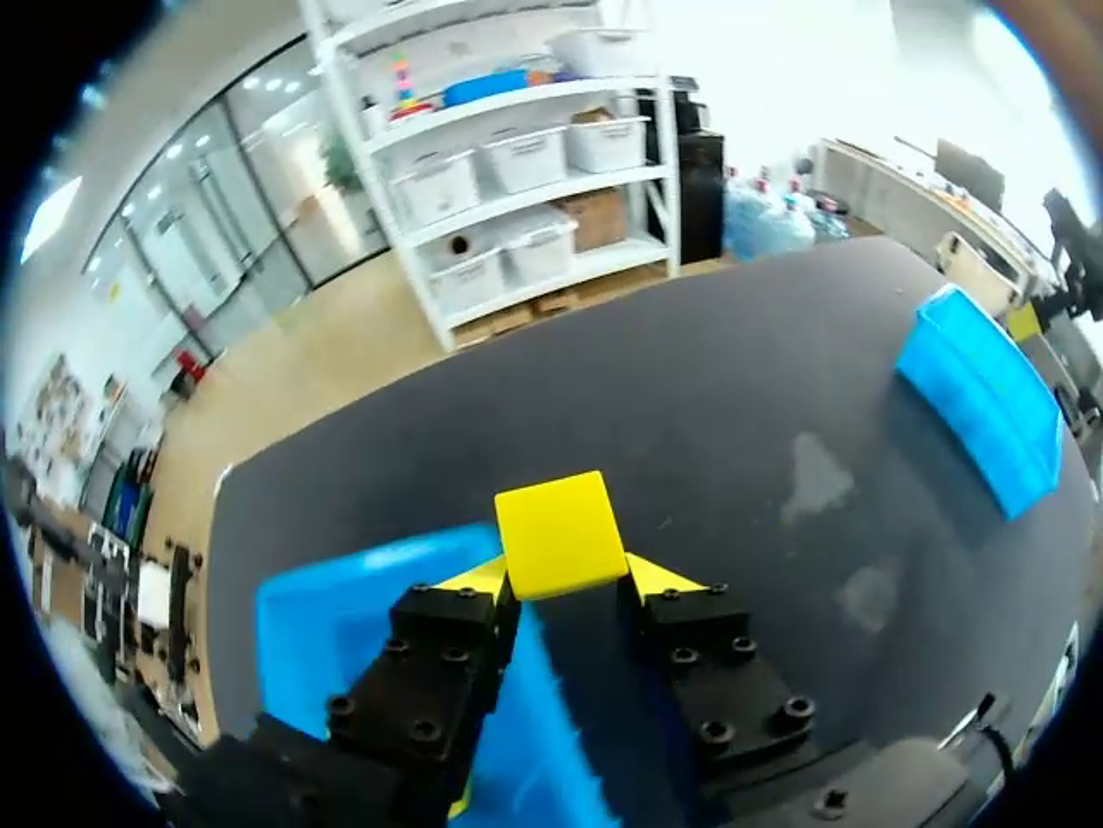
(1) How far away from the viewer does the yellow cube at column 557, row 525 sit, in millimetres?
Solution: 99 mm
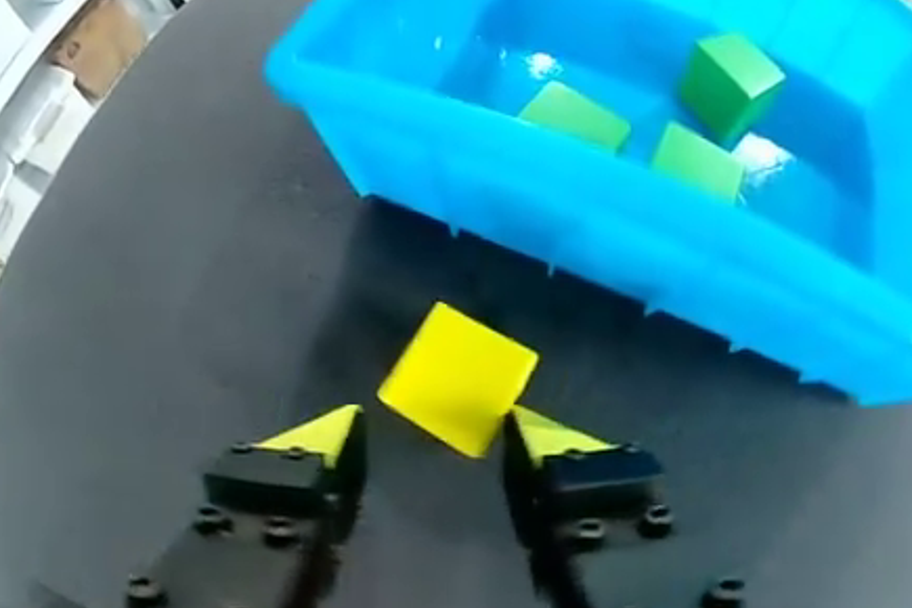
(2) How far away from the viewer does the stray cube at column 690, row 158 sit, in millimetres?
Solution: 111 mm
